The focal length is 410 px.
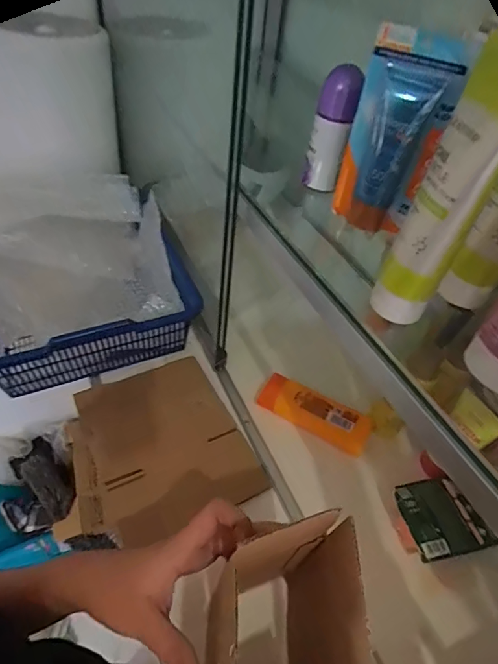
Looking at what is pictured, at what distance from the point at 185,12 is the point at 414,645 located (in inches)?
32.66

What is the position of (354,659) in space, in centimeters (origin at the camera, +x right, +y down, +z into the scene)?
(5.9, 18.4, 23.0)

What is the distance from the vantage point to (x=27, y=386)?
1.607 feet

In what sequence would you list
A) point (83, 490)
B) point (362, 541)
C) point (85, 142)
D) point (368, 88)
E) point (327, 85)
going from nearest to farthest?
point (368, 88)
point (327, 85)
point (362, 541)
point (85, 142)
point (83, 490)

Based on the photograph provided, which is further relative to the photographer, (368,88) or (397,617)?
(397,617)

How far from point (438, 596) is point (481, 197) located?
378mm

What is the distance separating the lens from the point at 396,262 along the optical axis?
10.59 inches

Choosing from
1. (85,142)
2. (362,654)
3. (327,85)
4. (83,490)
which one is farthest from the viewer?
(83,490)

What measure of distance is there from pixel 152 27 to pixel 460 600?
2.467 feet

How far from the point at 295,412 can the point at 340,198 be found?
25.5 centimetres

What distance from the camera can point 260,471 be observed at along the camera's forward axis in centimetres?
46.5

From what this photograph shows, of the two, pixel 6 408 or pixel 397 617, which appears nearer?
pixel 397 617

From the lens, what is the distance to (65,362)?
1.570ft

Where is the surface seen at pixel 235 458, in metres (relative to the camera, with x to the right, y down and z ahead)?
(-0.015, 0.145, 0.470)

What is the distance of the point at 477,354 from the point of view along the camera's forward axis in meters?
0.27

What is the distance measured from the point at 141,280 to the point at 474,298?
18.25 inches

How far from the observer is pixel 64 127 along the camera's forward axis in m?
0.49

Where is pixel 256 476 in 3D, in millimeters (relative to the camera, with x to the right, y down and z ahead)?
(8, 162, 461)

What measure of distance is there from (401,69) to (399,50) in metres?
0.01

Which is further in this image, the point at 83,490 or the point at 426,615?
the point at 83,490

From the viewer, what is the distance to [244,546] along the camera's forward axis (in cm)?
25.1

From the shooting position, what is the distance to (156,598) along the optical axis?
11.00 inches

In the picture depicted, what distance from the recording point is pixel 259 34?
848 mm
